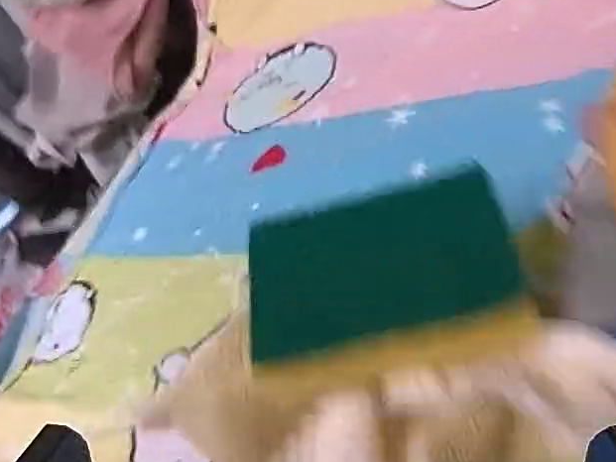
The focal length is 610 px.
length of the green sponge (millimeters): 87
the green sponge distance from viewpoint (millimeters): 190
